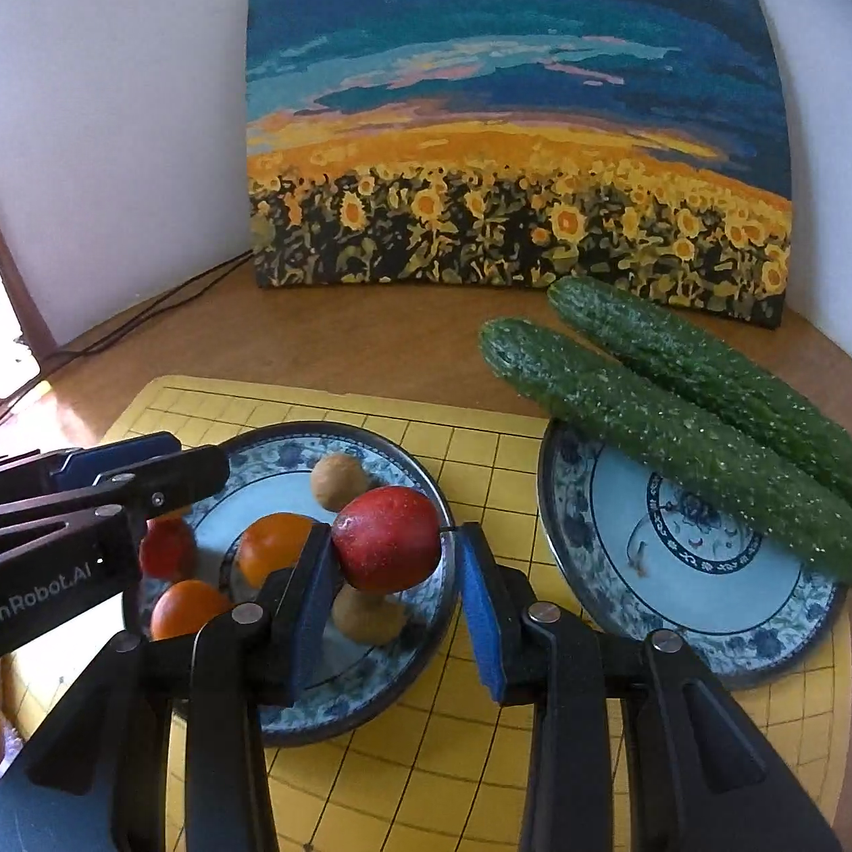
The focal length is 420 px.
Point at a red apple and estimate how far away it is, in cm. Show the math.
Location: (384, 536)
Opposite edges: (338, 556), (439, 522)
Size in pixels = sqrt((439 - 338)**2 + (556 - 522)**2) = 107 px
Real size ~ 2.9 cm
Distance from the camera = focal length * real size / size in pixels = 420 * 2.9 / 107 = 11.4 cm
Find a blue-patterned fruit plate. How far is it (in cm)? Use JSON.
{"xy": [647, 557], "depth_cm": 14.1}
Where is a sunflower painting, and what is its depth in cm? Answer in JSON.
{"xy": [527, 130], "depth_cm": 24.4}
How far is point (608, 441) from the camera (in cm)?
15.3
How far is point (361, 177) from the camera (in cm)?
29.4
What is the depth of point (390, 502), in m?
0.11
